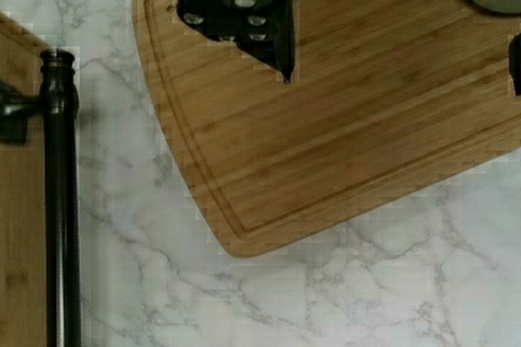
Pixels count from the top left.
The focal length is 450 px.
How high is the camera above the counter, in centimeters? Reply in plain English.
The lens's height over the counter is 40 centimeters.
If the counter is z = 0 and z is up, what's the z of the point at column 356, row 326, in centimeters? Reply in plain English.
The point at column 356, row 326 is 0 centimeters above the counter.
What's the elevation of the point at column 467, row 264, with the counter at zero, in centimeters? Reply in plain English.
Measured up from the counter, the point at column 467, row 264 is at 0 centimeters.
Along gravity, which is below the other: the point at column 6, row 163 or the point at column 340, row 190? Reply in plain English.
The one that's lower is the point at column 340, row 190.
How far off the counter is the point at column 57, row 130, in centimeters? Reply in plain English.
The point at column 57, row 130 is 9 centimeters above the counter.
